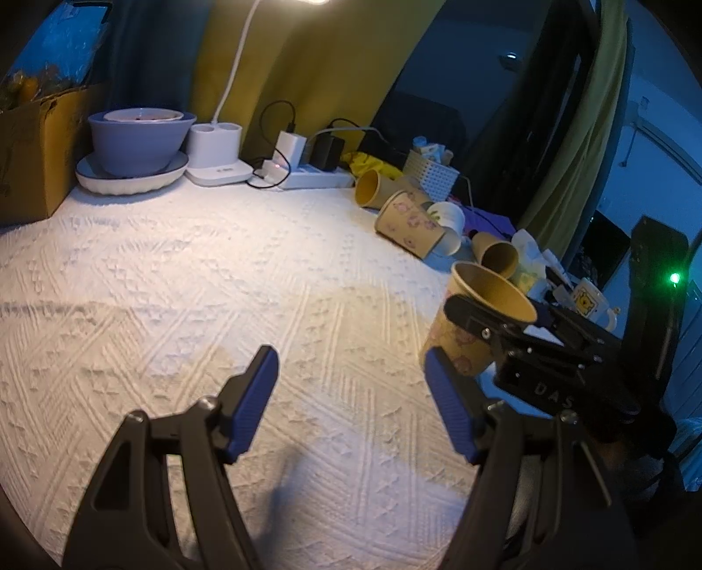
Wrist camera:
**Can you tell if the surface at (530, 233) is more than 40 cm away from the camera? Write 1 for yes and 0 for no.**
1

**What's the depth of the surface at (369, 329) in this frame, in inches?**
8.8 in

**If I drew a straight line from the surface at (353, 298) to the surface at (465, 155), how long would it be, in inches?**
37.8 in

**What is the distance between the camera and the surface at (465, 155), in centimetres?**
90.8 cm

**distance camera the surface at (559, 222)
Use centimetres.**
91.4 cm

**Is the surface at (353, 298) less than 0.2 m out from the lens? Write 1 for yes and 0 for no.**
0

